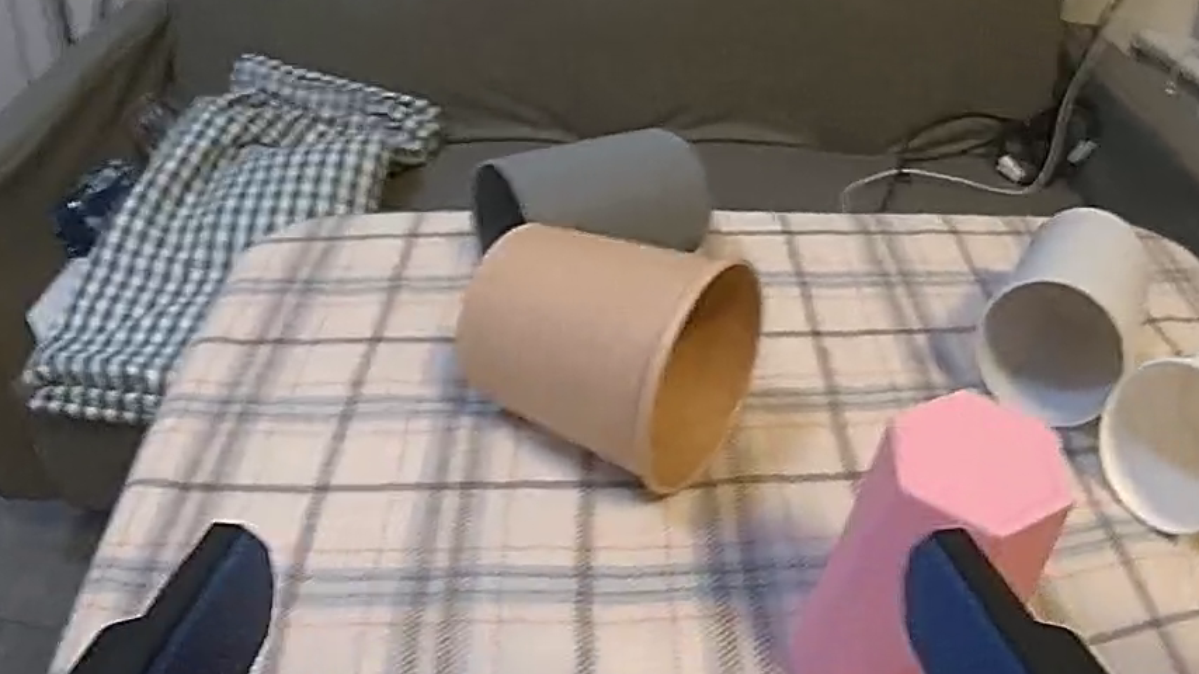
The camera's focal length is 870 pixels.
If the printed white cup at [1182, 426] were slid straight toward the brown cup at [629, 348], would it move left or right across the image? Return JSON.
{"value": "left"}
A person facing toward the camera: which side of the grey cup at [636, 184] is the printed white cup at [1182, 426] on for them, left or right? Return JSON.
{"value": "left"}
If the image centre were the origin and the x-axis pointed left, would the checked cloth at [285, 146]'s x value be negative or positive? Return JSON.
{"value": "positive"}
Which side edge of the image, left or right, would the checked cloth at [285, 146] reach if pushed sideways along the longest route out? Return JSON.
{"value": "right"}
